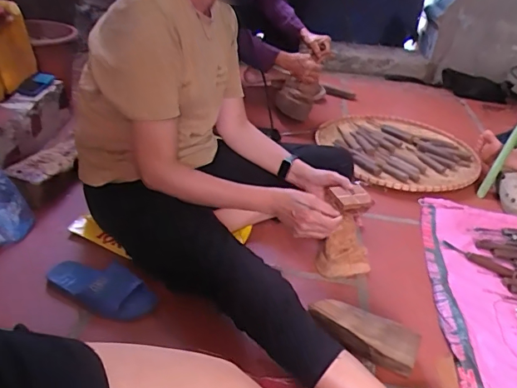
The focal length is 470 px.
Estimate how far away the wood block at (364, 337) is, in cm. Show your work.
Opposite edges: (308, 310), (417, 355)
True span: about 20.8 cm
Apparent span = sqrt((417 - 308)^2 + (355 - 310)^2) = 118 px
Depth = focal length * true span / apparent span = 470 * 20.8 / 118 = 82.8 cm
